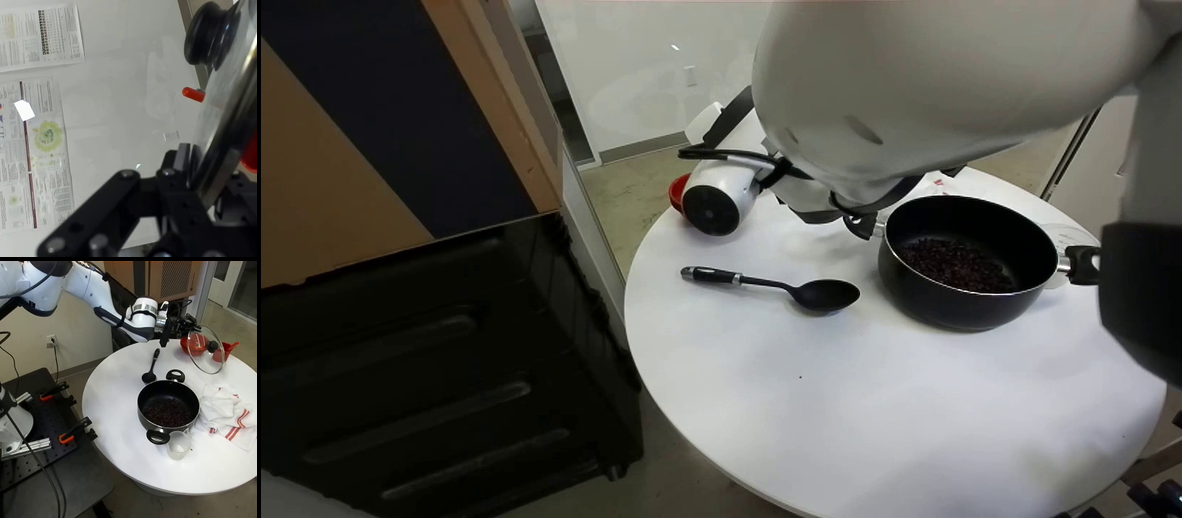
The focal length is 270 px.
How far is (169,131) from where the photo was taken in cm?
227.4

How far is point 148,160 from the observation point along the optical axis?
2213 millimetres

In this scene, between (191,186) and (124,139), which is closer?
(191,186)

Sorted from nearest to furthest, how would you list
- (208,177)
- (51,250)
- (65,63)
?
1. (51,250)
2. (208,177)
3. (65,63)

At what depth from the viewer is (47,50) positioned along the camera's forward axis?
99.93 inches

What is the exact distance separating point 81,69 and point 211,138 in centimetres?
247.7

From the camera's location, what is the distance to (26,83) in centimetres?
244.3

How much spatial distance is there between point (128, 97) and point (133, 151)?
485 millimetres

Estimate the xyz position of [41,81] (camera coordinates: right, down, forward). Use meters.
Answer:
(-0.773, -0.422, 2.446)

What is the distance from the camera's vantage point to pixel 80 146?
88.86 inches

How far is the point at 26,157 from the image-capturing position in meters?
2.247

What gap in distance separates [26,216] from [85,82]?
1209mm

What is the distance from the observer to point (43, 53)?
8.304 ft

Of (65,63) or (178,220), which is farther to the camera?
(65,63)

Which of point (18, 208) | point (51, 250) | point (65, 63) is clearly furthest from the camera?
point (65, 63)

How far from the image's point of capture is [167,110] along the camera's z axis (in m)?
2.314

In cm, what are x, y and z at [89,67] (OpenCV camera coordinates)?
(-35.5, -55.6, 248.0)

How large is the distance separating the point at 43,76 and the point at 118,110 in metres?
0.744

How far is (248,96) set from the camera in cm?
8.5

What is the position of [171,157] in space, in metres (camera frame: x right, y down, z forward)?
(0.025, 0.016, 0.151)

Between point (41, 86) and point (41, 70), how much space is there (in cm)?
16.4

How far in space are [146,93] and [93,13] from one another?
3.290 ft

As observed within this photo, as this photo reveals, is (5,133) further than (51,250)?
Yes
